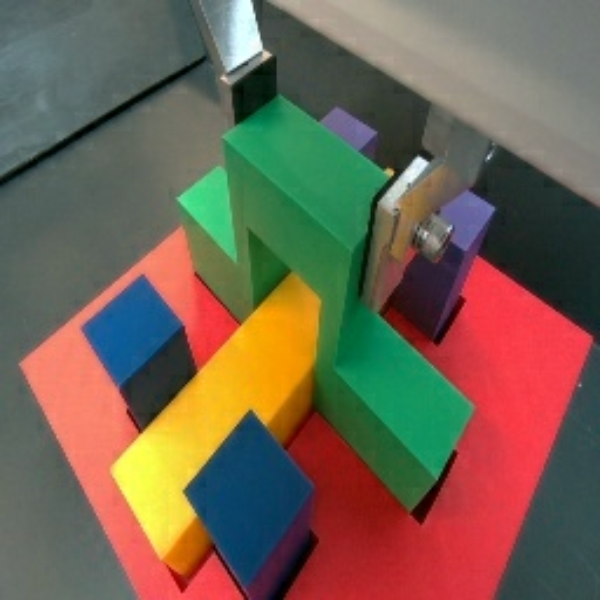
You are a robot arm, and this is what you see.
camera depth of the spot at (31, 507) = 9 in
farther one between the spot at (258, 540) and the spot at (333, 181) = the spot at (333, 181)
depth to the spot at (45, 500) = 9 in
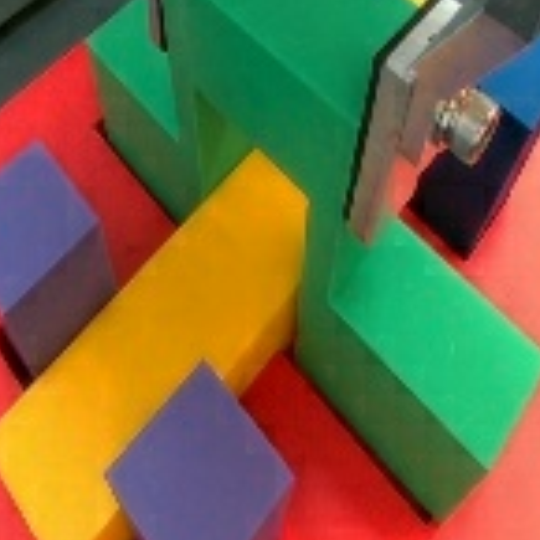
camera depth of the spot at (262, 284) = 7 in
farther one between the spot at (83, 538) and the spot at (202, 258) = the spot at (202, 258)
depth to the spot at (16, 35) = 13 in
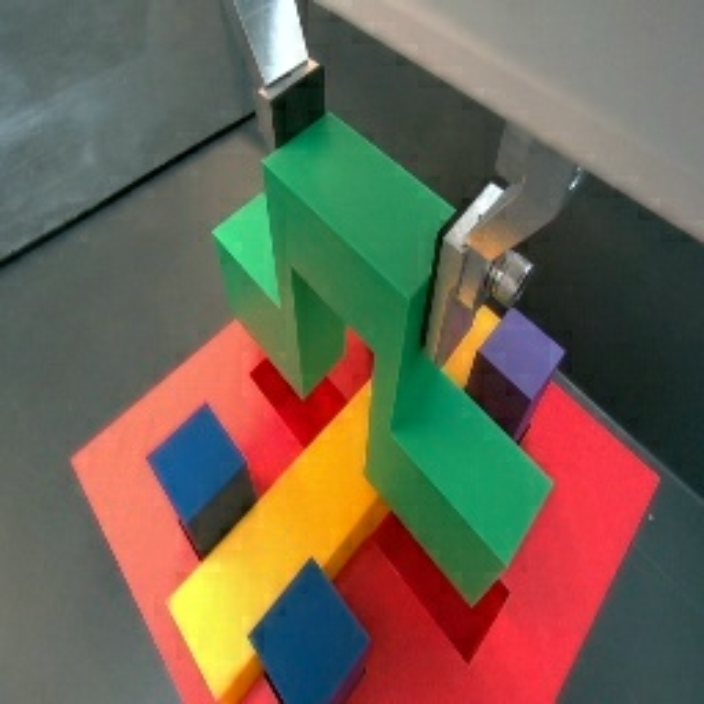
camera depth of the spot at (510, 537) = 6 in
farther one between the spot at (369, 482) and the spot at (94, 364) = the spot at (94, 364)
depth to the spot at (70, 383) = 13 in
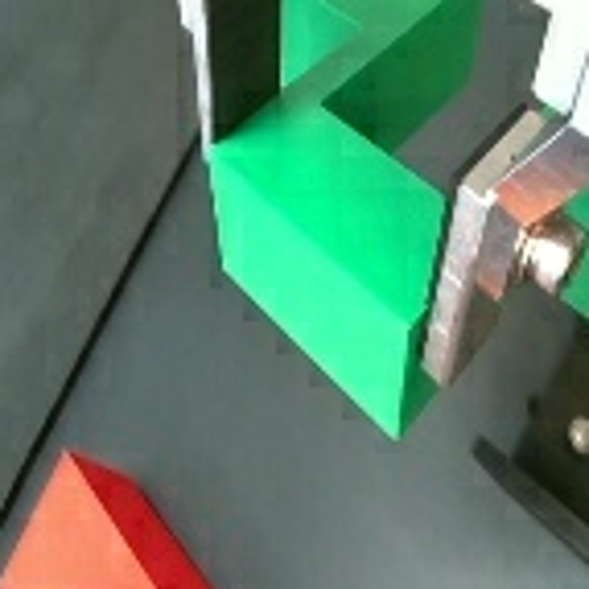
camera depth of the spot at (586, 426) = 10 in
farther one between the spot at (187, 195) and the spot at (442, 327) = the spot at (187, 195)
depth to the spot at (521, 442) = 11 in
